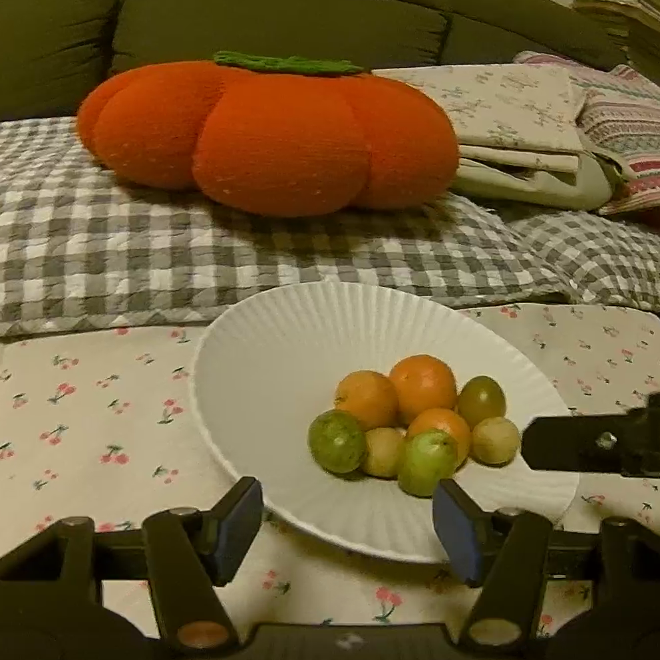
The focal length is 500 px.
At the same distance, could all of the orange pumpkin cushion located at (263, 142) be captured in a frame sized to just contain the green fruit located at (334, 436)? no
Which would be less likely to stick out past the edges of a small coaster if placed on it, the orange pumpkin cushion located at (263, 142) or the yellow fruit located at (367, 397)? the yellow fruit
